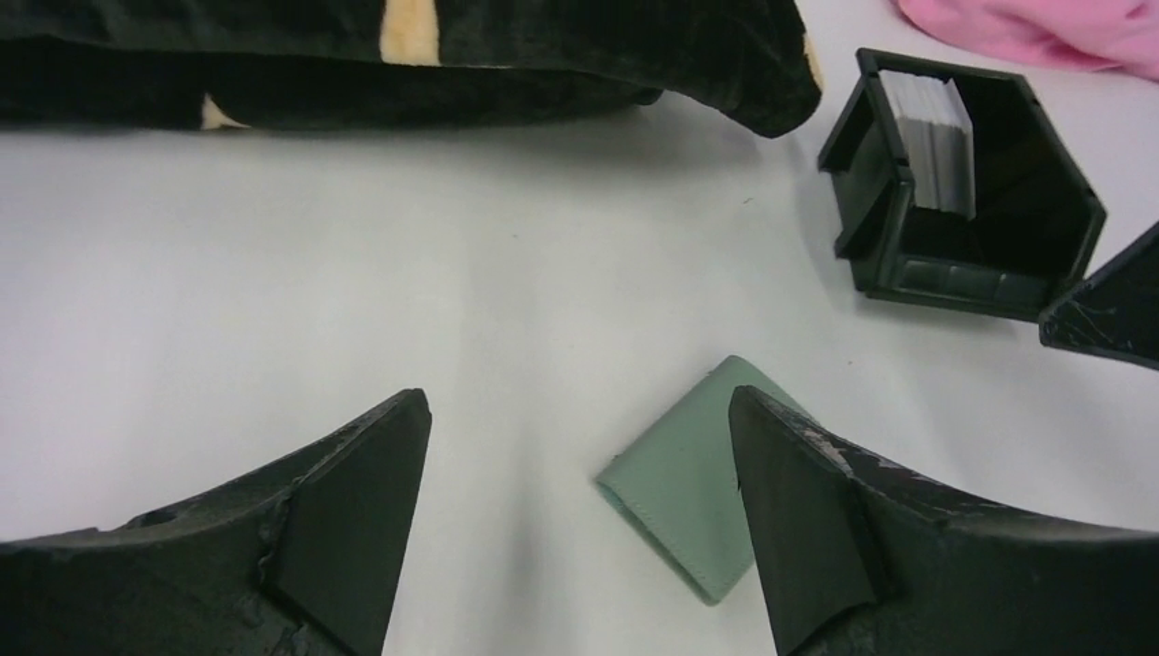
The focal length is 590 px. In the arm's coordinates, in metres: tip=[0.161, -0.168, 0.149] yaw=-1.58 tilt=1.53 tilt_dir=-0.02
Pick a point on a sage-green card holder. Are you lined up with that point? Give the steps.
Sage-green card holder: at (666, 484)
Spot straight below the gripper: (547, 563)
Error right in the image ≈ 0.053 m
Error up in the image ≈ 0.031 m
Image right, in the arm's axes = (cos(yaw), sin(yaw)) = (cos(-1.58), sin(-1.58)) = (-0.009, -1.000)
Image up, in the arm's axes = (-sin(yaw), cos(yaw)) = (1.000, -0.009)
Move = error right × image right + error up × image up = 0.053 × (-0.009, -1.000) + 0.031 × (1.000, -0.009) = (0.031, -0.053) m
Target = tip + move = (0.161, -0.168) + (0.031, -0.053) = (0.192, -0.221) m
Distance to move = √(0.031² + (-0.053)²) = 0.061 m
Lined up (within 0.02 m)? 0.061 ≥ 0.02, so no
